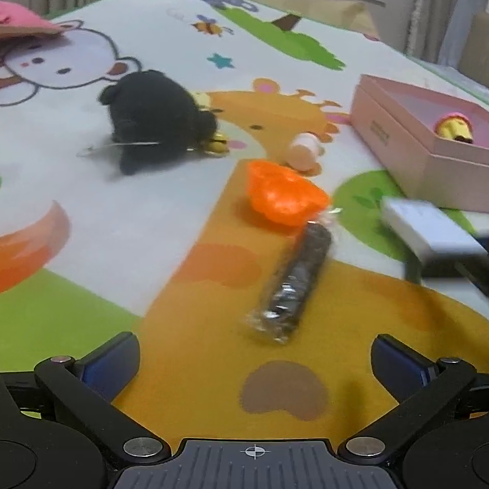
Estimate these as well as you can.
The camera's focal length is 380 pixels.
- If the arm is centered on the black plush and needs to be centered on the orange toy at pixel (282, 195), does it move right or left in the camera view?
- right
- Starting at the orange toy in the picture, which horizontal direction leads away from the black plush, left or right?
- right
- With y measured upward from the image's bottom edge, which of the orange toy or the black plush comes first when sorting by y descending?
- the black plush
